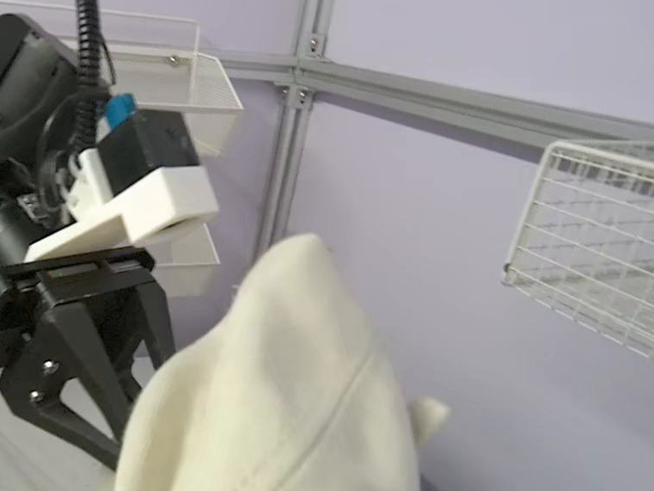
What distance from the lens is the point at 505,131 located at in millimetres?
596

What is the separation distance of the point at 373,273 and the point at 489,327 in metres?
0.162

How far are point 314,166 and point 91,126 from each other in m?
0.606

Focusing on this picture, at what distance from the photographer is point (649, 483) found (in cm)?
53.4

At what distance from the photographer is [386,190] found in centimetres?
75.0

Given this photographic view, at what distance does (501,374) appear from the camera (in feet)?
2.071

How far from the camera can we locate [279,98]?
2.820 feet

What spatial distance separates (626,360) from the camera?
0.550 metres

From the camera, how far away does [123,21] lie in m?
0.686

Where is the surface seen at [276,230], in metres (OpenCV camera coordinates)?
(-0.082, -0.021, 0.912)

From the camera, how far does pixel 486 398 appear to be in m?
0.643

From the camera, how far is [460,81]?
661 mm

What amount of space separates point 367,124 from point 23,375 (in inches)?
23.44

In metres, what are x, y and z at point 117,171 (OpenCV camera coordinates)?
(-0.083, -0.029, 0.224)

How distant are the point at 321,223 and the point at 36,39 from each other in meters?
0.592

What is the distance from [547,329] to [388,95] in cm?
27.8

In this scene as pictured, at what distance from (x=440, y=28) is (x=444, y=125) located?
0.089 m

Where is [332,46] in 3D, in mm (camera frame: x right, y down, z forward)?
(-6, -236, 819)
